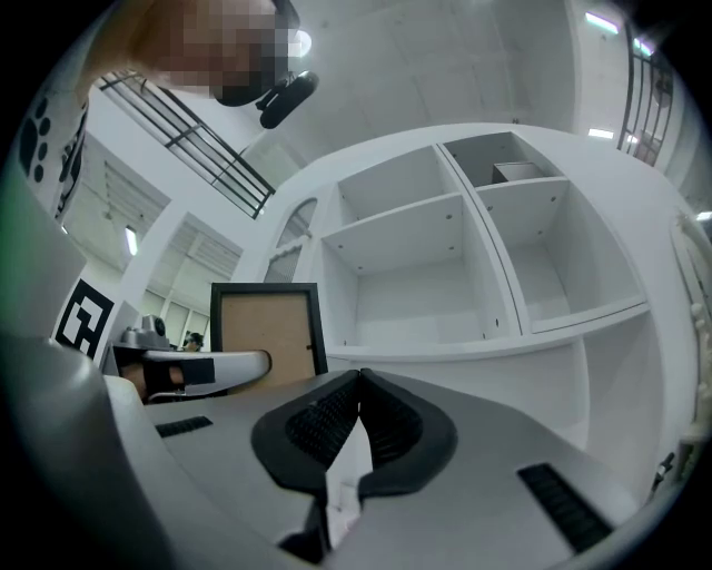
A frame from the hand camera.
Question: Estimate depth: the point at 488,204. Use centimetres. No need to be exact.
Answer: I'd say 31 centimetres.

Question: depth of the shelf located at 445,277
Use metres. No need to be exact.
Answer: Its depth is about 0.50 metres.

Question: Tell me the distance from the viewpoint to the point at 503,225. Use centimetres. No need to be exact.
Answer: I'd say 36 centimetres.

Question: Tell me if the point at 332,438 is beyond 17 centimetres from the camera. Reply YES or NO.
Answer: NO

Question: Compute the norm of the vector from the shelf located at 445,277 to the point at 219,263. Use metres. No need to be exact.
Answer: It comes to 3.29 metres.

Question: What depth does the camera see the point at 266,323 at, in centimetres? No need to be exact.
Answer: Somewhere near 15 centimetres.

